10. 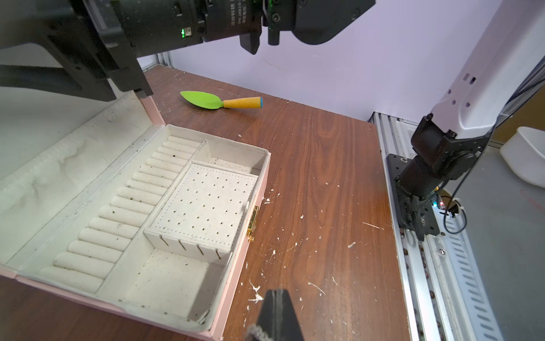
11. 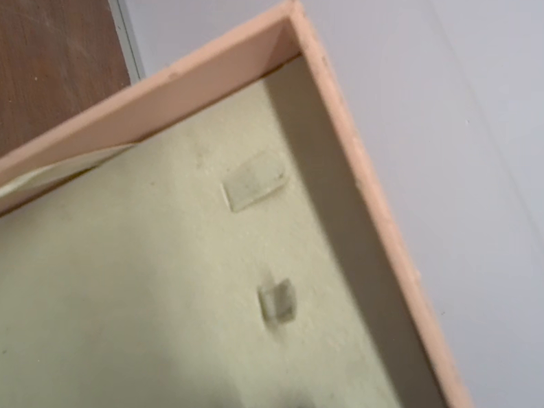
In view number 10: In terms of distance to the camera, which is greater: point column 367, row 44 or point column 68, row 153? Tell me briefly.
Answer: Point column 367, row 44.
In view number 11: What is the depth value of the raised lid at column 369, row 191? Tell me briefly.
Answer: Approximately 9.3 centimeters.
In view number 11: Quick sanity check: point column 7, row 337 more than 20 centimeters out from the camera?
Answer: No
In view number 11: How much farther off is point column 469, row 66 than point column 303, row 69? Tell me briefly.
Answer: Around 27.1 centimeters deeper.
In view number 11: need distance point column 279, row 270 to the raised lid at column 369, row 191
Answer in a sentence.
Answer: It comes to 2.9 centimeters.
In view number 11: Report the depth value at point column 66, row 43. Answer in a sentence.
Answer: It's roughly 42.4 centimeters from the lens.
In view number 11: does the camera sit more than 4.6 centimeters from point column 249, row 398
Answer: Yes
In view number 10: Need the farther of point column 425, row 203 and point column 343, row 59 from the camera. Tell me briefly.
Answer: Point column 343, row 59, by depth.
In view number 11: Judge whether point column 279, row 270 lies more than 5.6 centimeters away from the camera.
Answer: Yes
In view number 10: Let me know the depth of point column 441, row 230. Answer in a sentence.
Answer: It's roughly 34.5 centimeters from the lens.
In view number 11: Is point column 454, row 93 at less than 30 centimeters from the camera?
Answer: No
